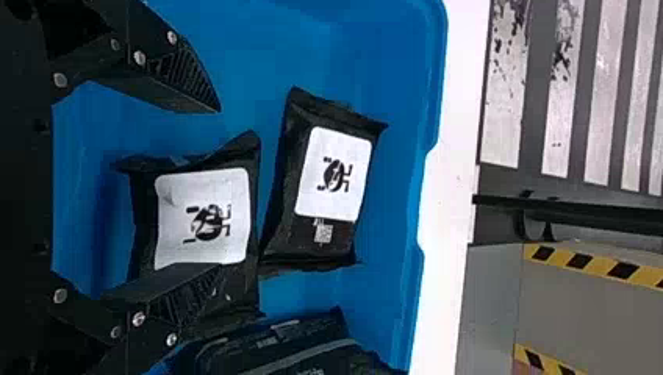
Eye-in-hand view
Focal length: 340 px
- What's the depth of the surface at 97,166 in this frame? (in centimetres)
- 20.5 centimetres
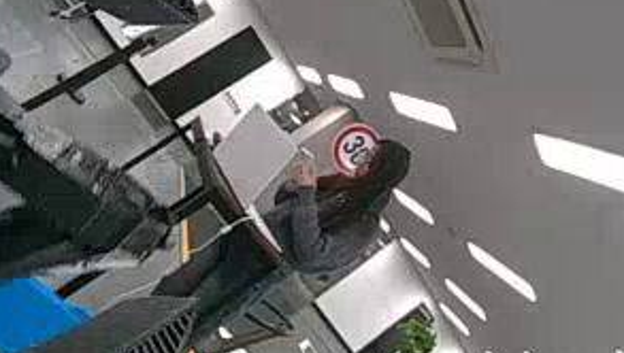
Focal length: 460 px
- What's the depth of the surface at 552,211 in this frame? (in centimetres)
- 356.7 centimetres
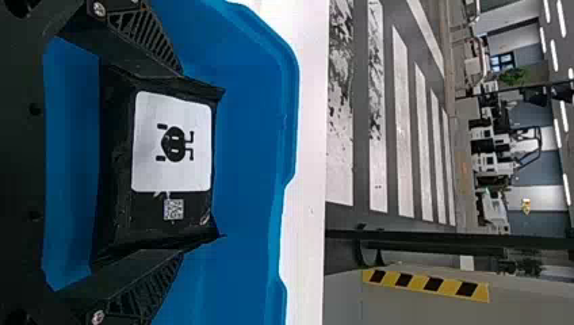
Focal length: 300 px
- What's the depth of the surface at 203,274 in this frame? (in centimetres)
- 24.6 centimetres
